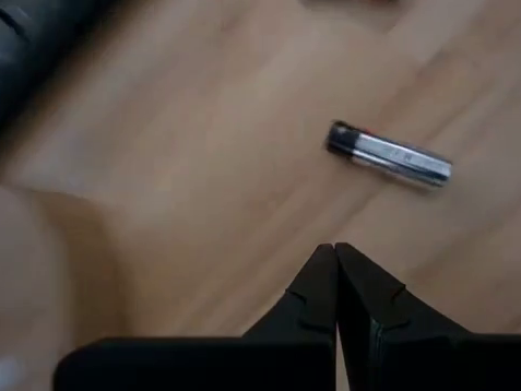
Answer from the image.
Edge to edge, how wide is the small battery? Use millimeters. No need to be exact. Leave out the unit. 12
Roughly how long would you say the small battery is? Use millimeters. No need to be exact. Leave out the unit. 50
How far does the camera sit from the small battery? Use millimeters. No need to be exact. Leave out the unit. 139
